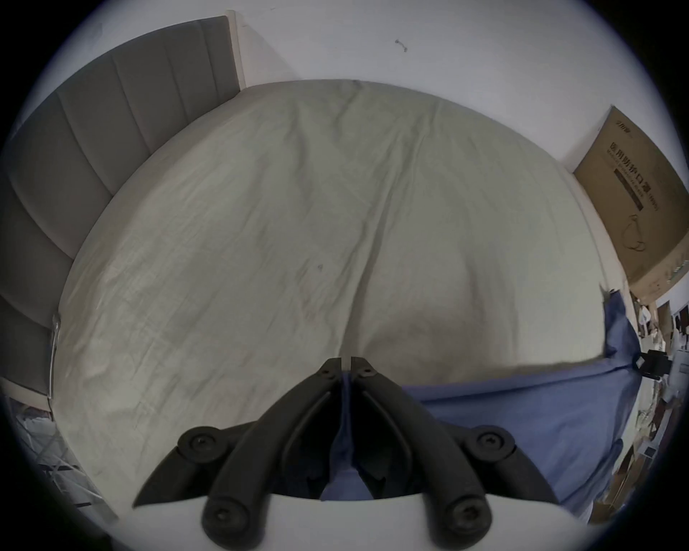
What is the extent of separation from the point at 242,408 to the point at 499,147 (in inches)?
23.54

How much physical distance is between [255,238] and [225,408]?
0.139 m

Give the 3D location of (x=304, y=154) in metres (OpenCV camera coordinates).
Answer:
(-0.050, -0.153, 0.224)

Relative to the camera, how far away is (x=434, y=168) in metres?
0.228

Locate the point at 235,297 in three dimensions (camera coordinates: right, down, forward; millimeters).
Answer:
(-84, 17, 143)

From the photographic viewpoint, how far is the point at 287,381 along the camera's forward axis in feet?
0.394

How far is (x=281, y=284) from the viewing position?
0.149m

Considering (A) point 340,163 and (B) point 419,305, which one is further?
(A) point 340,163

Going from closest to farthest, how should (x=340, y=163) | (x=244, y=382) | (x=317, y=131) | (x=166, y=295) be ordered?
1. (x=244, y=382)
2. (x=166, y=295)
3. (x=340, y=163)
4. (x=317, y=131)

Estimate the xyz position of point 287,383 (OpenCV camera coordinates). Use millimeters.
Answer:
(-37, 71, 119)

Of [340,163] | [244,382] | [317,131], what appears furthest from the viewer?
[317,131]

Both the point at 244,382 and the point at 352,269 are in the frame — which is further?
the point at 352,269

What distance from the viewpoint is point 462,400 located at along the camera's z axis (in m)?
0.120

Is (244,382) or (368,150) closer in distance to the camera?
(244,382)

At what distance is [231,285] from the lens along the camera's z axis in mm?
147

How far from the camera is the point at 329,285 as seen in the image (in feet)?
0.494

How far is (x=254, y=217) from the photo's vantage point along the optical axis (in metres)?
0.177

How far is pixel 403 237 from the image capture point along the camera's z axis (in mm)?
173

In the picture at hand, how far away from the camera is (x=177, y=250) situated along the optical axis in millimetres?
160

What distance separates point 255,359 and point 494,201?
315 millimetres

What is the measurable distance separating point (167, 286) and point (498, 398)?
311mm

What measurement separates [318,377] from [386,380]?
31 millimetres

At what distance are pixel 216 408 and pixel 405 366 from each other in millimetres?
138
